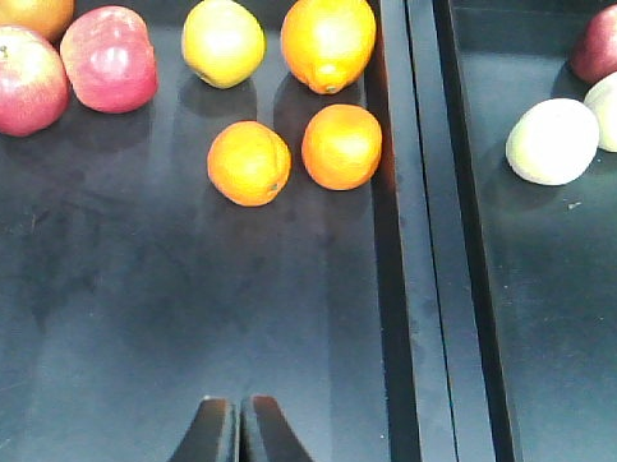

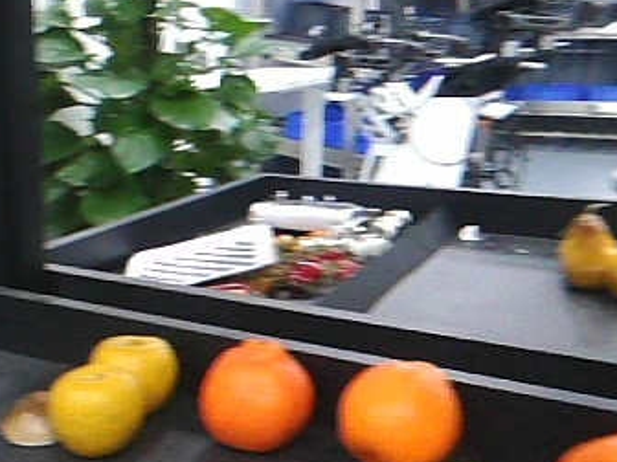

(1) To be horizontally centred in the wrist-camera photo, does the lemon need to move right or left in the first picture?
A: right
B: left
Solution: B: left
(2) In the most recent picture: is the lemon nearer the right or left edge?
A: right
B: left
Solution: B: left
